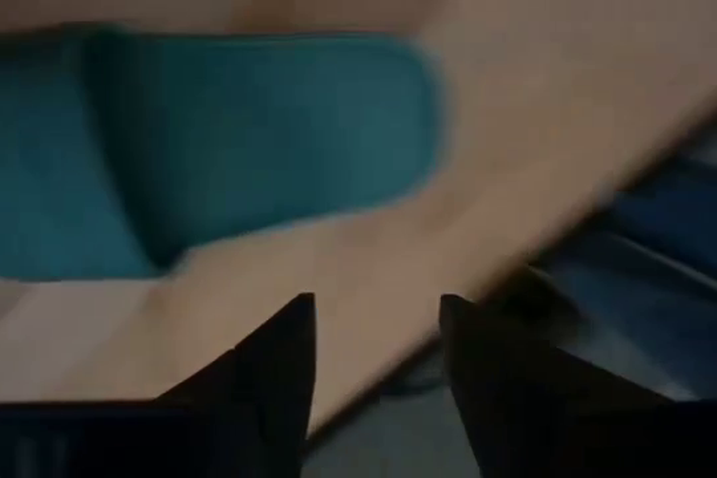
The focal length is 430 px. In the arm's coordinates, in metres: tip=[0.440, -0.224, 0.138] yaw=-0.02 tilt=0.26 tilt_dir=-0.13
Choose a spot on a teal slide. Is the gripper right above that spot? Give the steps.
Teal slide: pixel (117, 145)
Where the gripper would land: (311, 212)
Offset right in the image: about -0.074 m
Offset up in the image: about 0.035 m
Image right, in the arm's axes = (cos(yaw), sin(yaw)) = (cos(-0.02), sin(-0.02)) = (1.000, -0.020)
Image up, in the arm's axes = (-sin(yaw), cos(yaw)) = (0.020, 1.000)
Move = offset right * image right + offset up * image up = -0.074 * (1.000, -0.020) + 0.035 * (0.020, 1.000) = (-0.073, 0.036) m
New position = tip + move = (0.440, -0.224) + (-0.073, 0.036) = (0.367, -0.188) m
Length of the move = sqrt((-0.073)^2 + 0.036^2) = 0.081 m
Lined up (within 0.02 m)? 0.081 >= 0.02, so no
